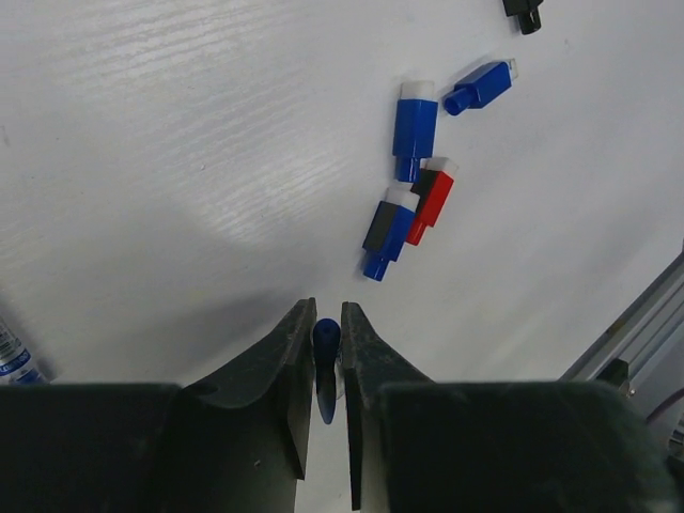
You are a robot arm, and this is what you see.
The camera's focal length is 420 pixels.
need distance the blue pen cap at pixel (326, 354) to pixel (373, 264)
62 mm.
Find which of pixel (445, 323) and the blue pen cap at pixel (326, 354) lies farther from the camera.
Pixel (445, 323).
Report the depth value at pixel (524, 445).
30 mm.
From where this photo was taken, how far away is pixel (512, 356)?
282 mm.
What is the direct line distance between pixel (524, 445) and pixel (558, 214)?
268 mm.
